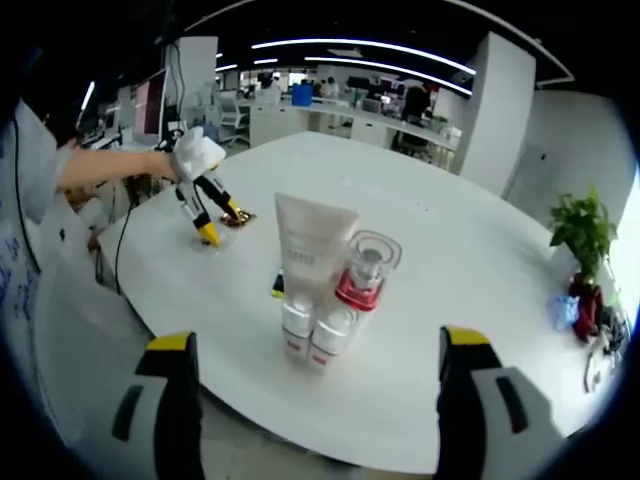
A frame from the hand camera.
Comparing how far the surface at (485, 317) and the upright tube at (308, 285) are from the camera, the nearer is the upright tube at (308, 285).
Relative to the camera, the surface at (382, 269) sits at a depth of 14.2 centimetres.
The camera's distance to the surface at (279, 111) is greater than its distance to the surface at (345, 342) by 223.6 centimetres.
